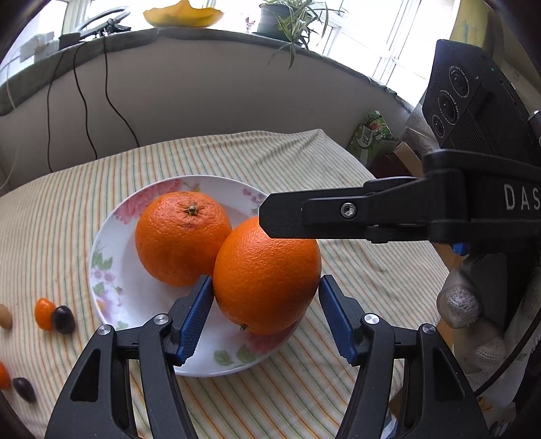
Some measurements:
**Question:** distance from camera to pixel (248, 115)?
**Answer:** around 48.8 centimetres

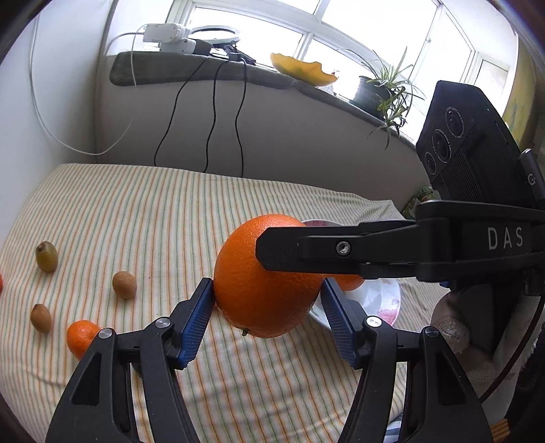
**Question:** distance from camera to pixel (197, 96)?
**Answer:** around 36.8 centimetres

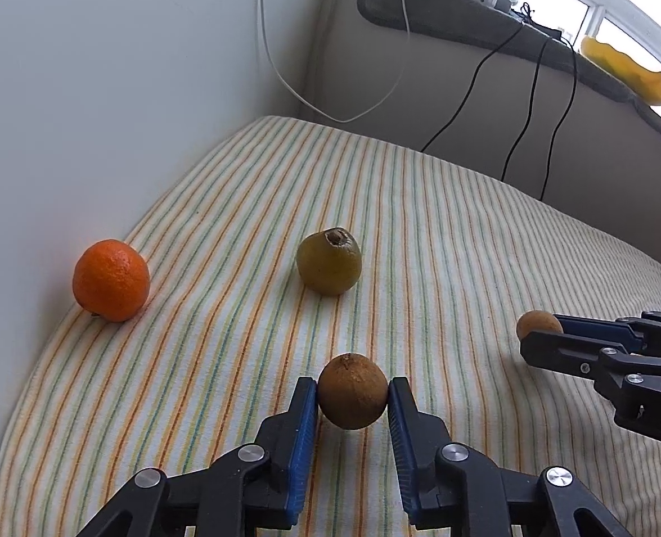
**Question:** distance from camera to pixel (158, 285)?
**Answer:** around 16.4 centimetres

